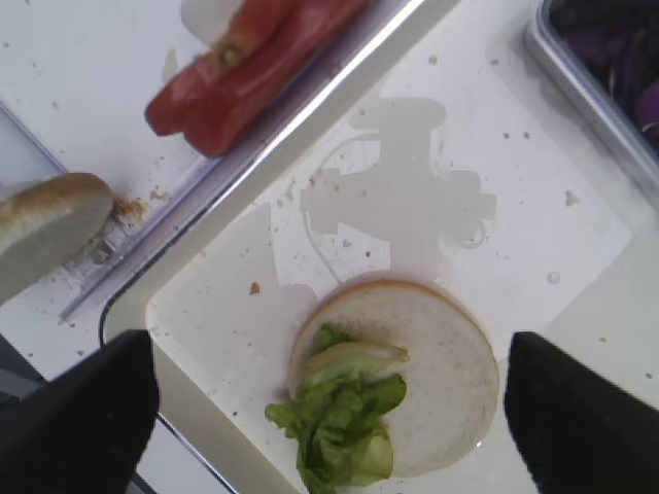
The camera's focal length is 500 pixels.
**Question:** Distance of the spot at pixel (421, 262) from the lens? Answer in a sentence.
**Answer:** From the lens, the spot at pixel (421, 262) is about 9.3 in away.

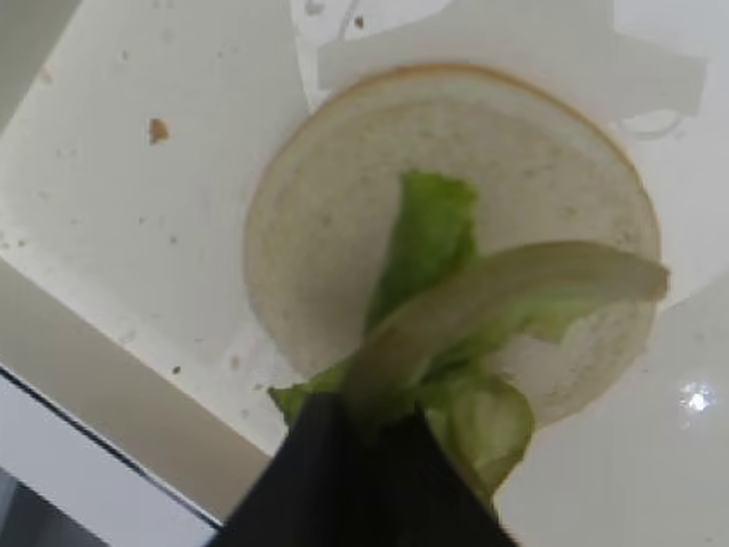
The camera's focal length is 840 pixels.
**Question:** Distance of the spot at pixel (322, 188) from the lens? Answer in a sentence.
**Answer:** From the lens, the spot at pixel (322, 188) is about 7.7 in away.

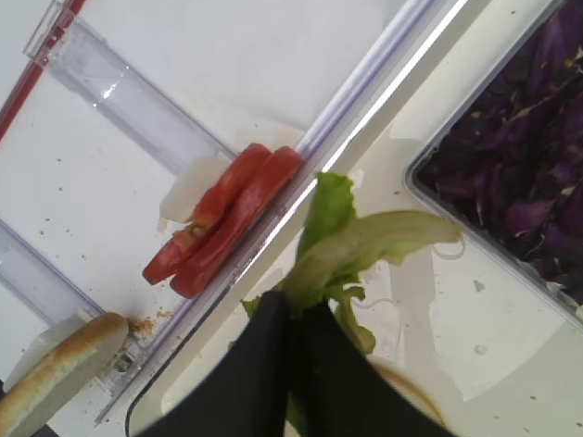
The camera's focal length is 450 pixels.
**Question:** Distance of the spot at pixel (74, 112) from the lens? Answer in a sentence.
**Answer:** From the lens, the spot at pixel (74, 112) is about 11.1 in away.

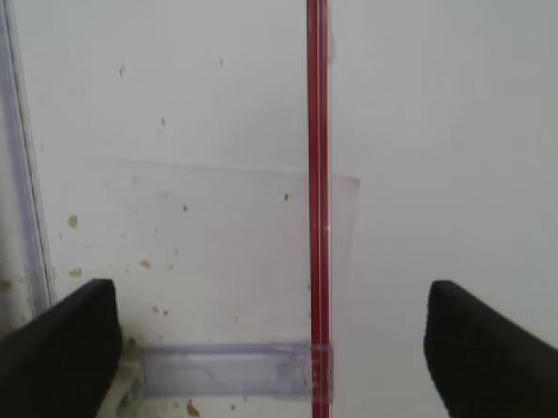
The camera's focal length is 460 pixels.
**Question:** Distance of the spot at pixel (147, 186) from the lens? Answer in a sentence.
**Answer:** From the lens, the spot at pixel (147, 186) is about 10.1 in away.

